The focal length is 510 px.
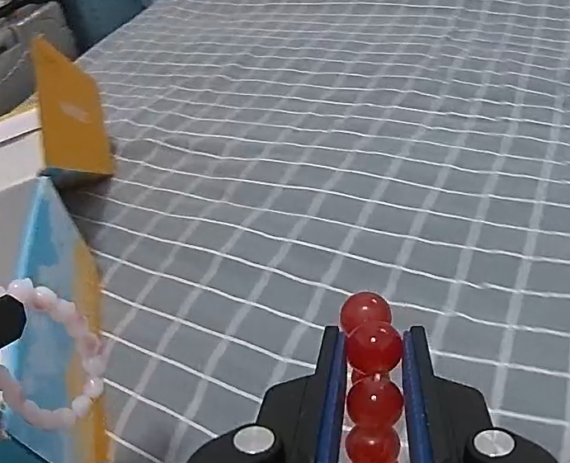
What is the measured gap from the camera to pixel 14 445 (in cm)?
22.6

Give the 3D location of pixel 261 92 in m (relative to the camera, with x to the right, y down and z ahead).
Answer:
(-0.036, -0.192, 0.693)

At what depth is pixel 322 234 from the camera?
44.7 centimetres

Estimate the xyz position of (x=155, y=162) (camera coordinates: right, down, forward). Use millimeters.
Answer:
(-160, -83, 606)

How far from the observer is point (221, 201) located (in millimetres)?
516

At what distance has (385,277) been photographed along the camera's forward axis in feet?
1.301

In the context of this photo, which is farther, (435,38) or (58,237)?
(435,38)

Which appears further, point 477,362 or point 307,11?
point 307,11

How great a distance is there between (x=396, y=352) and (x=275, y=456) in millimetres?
52

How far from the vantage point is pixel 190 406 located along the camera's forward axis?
34.4cm

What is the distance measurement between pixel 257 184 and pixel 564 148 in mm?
331

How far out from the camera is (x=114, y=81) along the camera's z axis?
2.742 feet

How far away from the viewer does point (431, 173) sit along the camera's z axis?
0.489 m

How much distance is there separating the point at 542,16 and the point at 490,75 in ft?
0.760

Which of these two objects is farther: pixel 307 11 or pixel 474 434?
pixel 307 11

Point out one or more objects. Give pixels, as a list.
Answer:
- red bead bracelet [372,407]

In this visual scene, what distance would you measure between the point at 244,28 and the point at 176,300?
2.129 ft

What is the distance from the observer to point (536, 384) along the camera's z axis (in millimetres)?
294
